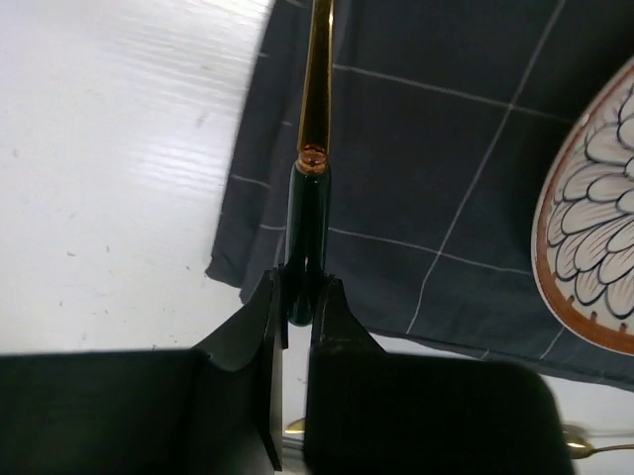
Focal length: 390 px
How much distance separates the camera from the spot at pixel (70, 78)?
7in
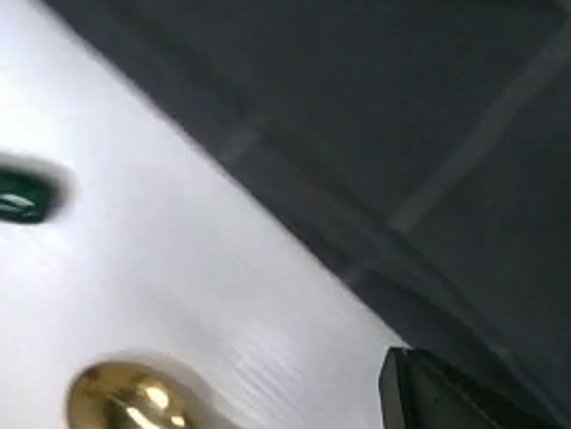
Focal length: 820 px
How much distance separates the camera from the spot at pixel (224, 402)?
10in
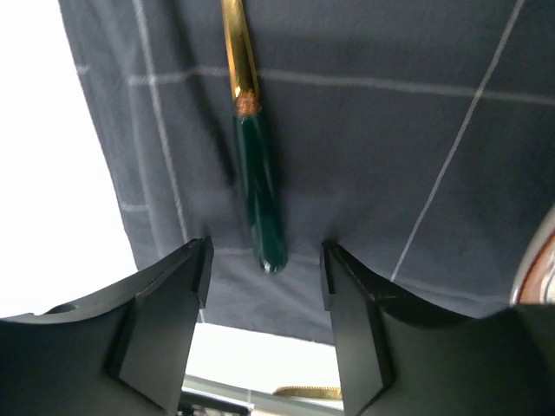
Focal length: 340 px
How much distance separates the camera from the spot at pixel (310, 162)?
5in
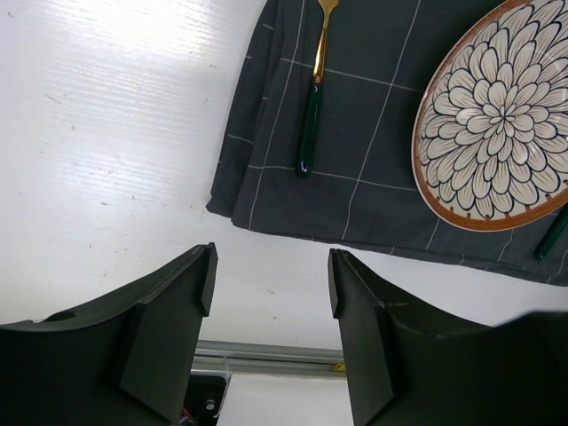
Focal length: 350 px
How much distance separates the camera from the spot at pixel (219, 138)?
12in
